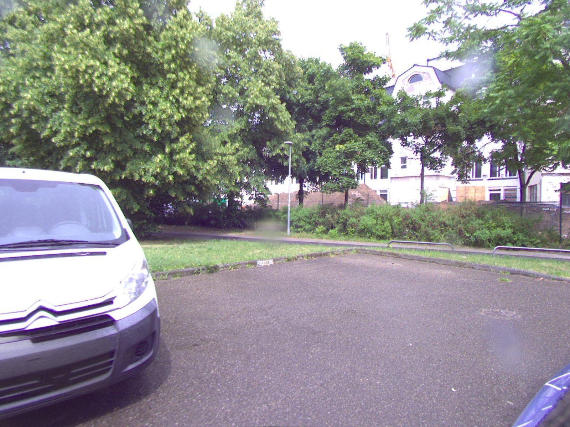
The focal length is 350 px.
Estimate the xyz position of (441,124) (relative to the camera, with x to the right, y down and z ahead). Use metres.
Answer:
(7.17, -3.93, 16.41)

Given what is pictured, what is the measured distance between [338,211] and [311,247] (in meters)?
5.94

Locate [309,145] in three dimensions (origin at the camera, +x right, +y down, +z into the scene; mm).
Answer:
(1455, -3999, 21420)

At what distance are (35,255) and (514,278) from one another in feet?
28.6

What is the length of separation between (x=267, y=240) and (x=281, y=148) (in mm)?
7202

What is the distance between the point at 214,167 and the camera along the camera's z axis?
14200 mm

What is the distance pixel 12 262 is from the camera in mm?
2541

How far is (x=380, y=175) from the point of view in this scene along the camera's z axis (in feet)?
185

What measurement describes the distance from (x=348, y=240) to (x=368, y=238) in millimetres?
870

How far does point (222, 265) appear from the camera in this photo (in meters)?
8.18

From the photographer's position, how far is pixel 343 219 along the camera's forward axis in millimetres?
17617

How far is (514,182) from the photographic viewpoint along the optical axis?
42.8 m

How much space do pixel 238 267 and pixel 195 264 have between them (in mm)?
1093

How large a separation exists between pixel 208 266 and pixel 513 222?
12268mm

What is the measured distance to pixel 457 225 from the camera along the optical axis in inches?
591

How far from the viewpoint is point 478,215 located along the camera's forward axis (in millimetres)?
15327

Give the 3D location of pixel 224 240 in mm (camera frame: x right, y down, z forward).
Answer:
(-2636, 1109, 15338)

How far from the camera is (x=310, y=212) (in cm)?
1870

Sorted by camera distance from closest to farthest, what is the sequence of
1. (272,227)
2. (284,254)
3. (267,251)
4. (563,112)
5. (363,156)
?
(284,254) → (267,251) → (563,112) → (363,156) → (272,227)

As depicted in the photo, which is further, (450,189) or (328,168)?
(450,189)

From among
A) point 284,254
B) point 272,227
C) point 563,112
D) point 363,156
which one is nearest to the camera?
point 284,254

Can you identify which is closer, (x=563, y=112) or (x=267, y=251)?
(x=267, y=251)

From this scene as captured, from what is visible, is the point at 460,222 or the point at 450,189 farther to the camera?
the point at 450,189
